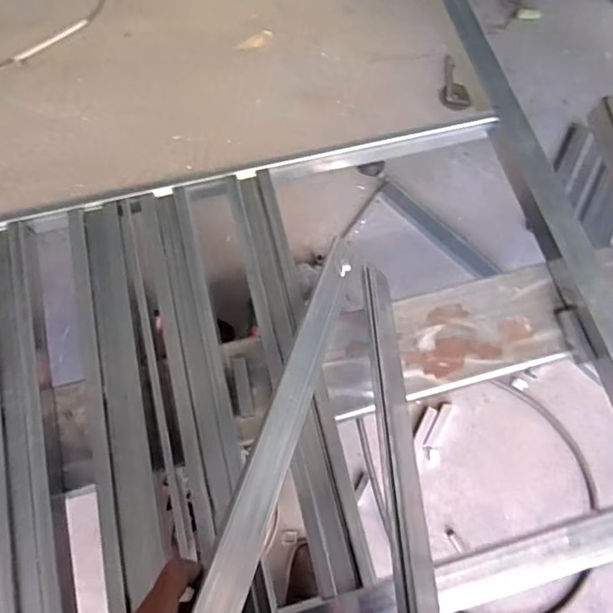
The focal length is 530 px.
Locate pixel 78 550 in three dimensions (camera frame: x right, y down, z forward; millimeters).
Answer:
(-282, 302, 660)

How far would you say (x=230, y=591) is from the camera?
0.457 m

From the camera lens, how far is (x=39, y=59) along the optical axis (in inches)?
72.46

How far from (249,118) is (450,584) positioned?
4.954ft

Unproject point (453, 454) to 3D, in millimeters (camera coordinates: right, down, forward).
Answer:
(377, 379, 1352)

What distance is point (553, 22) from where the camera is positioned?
1923mm

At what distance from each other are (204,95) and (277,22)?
49.1 cm

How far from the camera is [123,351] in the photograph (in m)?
0.719

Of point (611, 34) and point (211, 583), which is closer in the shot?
point (211, 583)

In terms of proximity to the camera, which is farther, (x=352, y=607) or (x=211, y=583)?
(x=352, y=607)

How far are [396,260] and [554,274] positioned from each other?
825 millimetres

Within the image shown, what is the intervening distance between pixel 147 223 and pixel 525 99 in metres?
1.577

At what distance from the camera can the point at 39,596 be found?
0.640m

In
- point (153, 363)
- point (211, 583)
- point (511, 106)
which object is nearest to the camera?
point (211, 583)

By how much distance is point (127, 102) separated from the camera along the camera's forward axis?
175.9 cm

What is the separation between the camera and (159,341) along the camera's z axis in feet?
2.362

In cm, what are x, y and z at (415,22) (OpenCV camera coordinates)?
(39.5, -102.5, 190.5)

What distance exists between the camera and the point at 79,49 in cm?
185.7

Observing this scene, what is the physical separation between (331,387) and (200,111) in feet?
4.301

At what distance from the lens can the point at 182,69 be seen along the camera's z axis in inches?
71.94

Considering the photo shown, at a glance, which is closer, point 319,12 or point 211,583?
point 211,583

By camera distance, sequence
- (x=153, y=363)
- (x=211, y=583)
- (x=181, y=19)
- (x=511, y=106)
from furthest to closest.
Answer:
(x=181, y=19), (x=511, y=106), (x=153, y=363), (x=211, y=583)

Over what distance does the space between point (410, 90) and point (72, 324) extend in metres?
1.439
